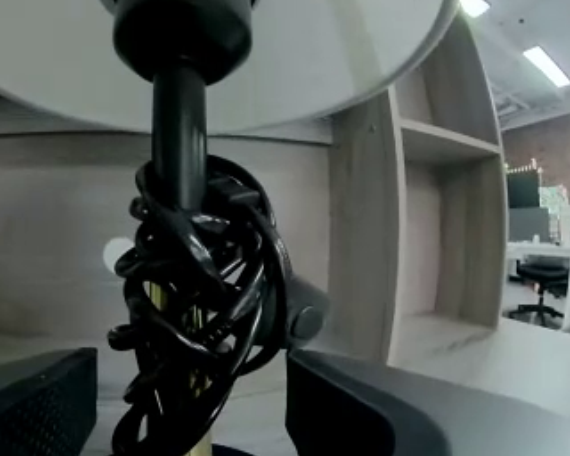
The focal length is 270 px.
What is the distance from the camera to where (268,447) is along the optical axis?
17.6 centimetres

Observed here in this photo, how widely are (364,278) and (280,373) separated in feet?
0.512

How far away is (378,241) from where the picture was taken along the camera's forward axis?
13.27 inches

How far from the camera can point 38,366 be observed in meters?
0.069

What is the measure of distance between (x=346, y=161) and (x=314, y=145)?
5.5 cm

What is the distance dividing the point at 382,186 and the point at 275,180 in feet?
0.461

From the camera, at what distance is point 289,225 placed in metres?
0.395

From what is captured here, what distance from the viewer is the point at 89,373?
89mm

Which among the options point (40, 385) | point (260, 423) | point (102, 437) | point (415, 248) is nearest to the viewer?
point (40, 385)

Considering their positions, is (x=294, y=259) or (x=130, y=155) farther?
(x=294, y=259)

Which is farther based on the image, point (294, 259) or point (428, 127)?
point (294, 259)

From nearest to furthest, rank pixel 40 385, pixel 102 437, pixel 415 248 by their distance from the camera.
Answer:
pixel 40 385, pixel 102 437, pixel 415 248

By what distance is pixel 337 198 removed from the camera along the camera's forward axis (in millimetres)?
407

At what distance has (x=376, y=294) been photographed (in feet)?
1.100

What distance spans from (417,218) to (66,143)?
578 millimetres

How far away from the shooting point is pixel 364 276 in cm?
35.7

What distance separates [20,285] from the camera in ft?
0.782

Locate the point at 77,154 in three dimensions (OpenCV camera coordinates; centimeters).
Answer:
(-26.2, -9.8, 27.0)

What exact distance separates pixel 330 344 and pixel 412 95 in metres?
0.473

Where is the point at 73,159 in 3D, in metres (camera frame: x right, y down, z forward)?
(-0.266, -0.091, 0.268)

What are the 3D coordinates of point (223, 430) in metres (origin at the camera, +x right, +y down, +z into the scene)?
(-0.038, 0.162, 0.185)

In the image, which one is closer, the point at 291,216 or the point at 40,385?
the point at 40,385

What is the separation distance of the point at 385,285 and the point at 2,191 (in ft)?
1.660
